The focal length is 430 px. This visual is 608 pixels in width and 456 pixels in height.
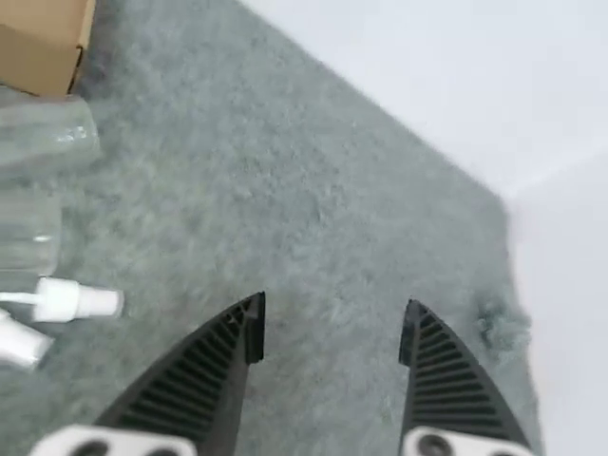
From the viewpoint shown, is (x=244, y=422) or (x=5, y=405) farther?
(x=244, y=422)

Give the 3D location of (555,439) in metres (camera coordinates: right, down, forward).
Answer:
(0.274, 0.239, 0.485)

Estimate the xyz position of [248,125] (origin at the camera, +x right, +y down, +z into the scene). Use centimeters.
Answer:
(-6.1, -9.6, 40.1)

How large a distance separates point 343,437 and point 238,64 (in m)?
0.35

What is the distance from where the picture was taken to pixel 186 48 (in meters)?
0.40

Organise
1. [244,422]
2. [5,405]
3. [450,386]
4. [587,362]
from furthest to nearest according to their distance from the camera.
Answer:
[587,362], [244,422], [5,405], [450,386]

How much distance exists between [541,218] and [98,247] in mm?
584

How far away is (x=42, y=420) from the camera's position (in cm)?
21.9

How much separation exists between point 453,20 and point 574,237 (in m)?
0.33

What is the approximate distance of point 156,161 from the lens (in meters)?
0.32

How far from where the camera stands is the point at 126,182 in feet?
0.99

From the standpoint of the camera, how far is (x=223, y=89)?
402mm

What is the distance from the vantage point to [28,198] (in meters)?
0.26

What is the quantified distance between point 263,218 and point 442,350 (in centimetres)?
27.2

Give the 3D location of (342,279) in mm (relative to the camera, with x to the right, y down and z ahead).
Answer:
(26, 47, 390)

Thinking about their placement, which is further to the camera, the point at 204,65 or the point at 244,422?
the point at 204,65

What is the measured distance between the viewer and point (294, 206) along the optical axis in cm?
39.2

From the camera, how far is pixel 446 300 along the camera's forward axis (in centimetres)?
47.2

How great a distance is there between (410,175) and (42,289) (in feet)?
1.39

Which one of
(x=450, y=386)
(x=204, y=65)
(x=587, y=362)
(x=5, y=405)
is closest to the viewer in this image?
(x=450, y=386)

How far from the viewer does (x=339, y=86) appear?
1.748ft

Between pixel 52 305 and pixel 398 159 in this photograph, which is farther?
pixel 398 159
